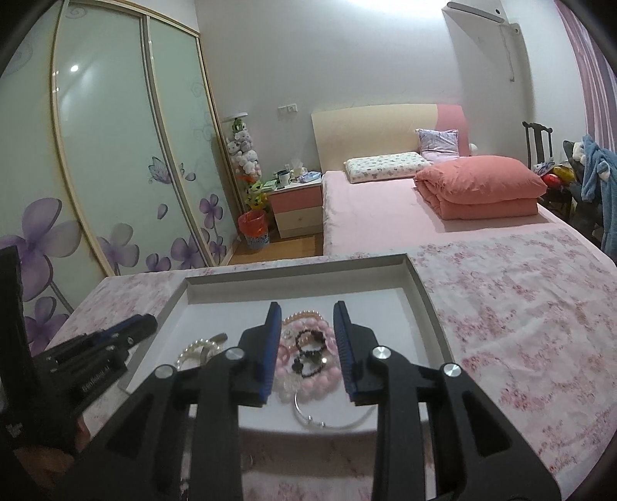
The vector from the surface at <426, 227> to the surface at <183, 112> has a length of 180.0 cm.
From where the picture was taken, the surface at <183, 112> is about 138.2 cm away.
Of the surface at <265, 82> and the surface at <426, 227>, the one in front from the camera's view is the surface at <426, 227>.
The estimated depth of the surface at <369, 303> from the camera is 26.5 cm.
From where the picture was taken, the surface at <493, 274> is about 24.9 cm away.
